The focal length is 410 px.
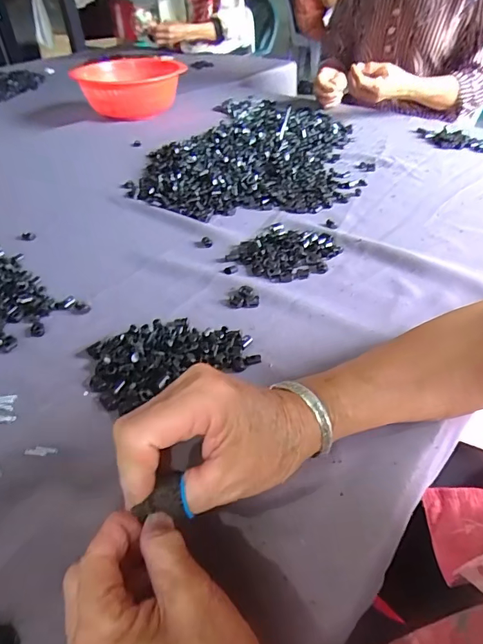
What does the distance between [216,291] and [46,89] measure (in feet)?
3.659

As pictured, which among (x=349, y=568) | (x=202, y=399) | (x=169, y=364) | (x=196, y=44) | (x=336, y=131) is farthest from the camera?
(x=196, y=44)

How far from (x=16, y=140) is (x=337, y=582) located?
104.2 centimetres

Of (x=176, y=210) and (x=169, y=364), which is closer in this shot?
(x=169, y=364)

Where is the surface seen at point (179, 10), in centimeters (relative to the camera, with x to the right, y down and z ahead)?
(-24.8, -124.4, 165.5)

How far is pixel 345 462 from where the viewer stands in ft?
0.966

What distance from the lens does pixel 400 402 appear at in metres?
0.276

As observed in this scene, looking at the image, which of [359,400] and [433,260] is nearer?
[359,400]

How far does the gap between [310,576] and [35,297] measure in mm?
367

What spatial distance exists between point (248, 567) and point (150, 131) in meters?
0.887

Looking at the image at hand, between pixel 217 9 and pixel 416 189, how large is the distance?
134.5 centimetres

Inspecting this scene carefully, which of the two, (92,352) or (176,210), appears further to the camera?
(176,210)

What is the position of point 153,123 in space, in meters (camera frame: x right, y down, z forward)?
(-0.190, -0.428, 0.895)

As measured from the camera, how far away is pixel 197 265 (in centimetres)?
48.1

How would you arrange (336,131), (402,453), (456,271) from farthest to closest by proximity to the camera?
(336,131) > (456,271) > (402,453)

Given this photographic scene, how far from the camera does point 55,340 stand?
15.44 inches

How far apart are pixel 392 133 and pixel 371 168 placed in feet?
0.592

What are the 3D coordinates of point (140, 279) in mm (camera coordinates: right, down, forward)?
(-113, -48, 462)

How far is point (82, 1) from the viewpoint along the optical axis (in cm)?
220.6

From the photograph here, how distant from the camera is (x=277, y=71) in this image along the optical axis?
135.7cm

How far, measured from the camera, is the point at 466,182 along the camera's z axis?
63.9cm

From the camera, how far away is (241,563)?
0.245m

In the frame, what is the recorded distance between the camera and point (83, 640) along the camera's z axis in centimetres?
16.6
